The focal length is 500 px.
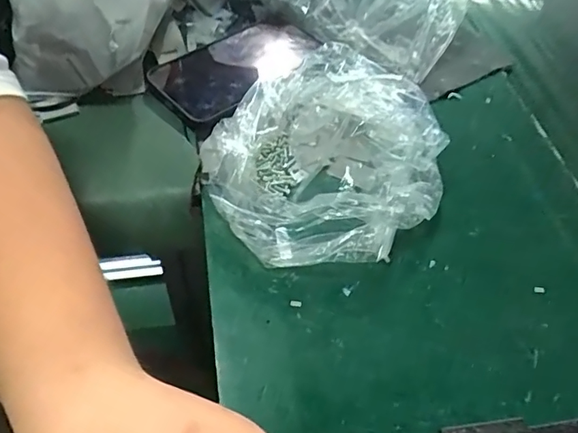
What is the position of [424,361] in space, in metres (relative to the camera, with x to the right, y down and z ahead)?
(0.079, 0.085, 0.293)

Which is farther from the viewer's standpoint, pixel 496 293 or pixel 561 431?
pixel 496 293

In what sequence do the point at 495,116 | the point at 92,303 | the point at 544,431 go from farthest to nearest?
the point at 495,116 → the point at 92,303 → the point at 544,431

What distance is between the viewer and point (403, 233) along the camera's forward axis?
0.34 meters

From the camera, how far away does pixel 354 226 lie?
0.32 m

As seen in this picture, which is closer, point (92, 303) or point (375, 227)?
point (92, 303)

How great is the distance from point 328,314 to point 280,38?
0.28 metres

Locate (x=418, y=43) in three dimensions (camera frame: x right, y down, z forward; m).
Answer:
(0.120, -0.160, 0.466)

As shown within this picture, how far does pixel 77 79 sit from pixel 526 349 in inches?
14.06

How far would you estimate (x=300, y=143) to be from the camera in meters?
0.37

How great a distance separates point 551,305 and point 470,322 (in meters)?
0.06

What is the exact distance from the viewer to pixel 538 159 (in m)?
0.41

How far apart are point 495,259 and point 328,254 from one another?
0.386ft

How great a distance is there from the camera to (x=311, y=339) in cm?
29.6

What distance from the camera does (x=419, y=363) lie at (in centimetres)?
29.2

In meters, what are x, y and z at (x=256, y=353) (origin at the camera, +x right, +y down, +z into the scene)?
(-0.018, 0.078, 0.287)

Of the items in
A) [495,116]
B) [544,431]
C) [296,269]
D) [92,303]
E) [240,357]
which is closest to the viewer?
[544,431]

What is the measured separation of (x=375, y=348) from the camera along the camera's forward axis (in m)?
0.29

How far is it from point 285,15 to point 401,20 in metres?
0.12

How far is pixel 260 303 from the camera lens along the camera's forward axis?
30.7 centimetres

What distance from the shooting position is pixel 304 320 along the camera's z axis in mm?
303

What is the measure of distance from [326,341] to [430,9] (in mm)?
371
